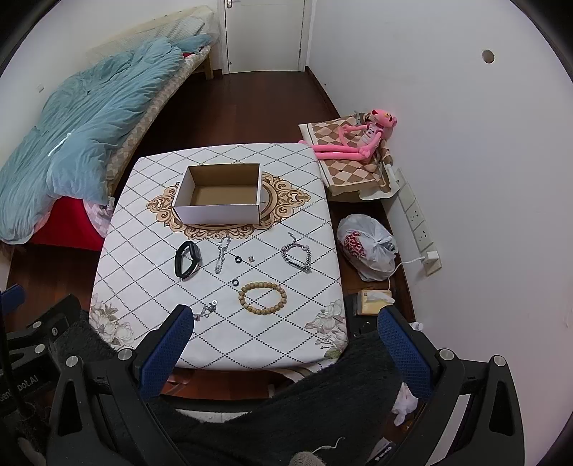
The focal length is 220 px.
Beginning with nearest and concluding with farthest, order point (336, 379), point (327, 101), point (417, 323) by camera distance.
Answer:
1. point (336, 379)
2. point (417, 323)
3. point (327, 101)

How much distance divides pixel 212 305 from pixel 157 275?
142mm

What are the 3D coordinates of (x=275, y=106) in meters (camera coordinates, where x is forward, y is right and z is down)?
(1.521, -0.076, -1.093)

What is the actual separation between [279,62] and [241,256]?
2.491 m

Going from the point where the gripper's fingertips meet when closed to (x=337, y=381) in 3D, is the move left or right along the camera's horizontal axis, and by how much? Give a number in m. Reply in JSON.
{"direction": "right", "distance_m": 0.084}

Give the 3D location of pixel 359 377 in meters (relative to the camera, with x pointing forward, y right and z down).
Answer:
(0.299, 0.122, 0.219)

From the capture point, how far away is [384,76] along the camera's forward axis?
717 millimetres

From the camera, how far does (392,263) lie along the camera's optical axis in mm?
825

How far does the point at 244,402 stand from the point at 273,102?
191.5 cm

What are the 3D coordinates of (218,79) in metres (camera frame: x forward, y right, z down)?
(1.834, -0.719, -1.792)

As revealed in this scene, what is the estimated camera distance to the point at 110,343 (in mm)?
325

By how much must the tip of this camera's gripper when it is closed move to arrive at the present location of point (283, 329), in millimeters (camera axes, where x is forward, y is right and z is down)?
(249, -4, 117)

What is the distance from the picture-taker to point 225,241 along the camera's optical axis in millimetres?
453

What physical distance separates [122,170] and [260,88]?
163.0 centimetres

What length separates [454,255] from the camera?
0.540m

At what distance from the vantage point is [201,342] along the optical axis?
1.167ft

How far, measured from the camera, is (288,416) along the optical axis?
274mm

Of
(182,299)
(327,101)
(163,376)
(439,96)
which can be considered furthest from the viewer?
(327,101)

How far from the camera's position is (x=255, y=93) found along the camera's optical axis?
5.364 feet

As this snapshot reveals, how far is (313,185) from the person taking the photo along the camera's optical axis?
535 millimetres

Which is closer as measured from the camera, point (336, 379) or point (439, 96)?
point (336, 379)

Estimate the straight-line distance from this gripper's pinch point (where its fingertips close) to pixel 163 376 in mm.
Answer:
81

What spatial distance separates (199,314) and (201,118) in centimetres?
158.6

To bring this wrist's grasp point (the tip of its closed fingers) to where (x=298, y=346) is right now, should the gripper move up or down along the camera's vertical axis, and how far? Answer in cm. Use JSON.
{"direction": "down", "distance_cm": 14.5}

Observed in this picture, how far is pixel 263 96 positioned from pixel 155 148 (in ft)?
3.313

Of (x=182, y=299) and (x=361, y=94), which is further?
(x=361, y=94)
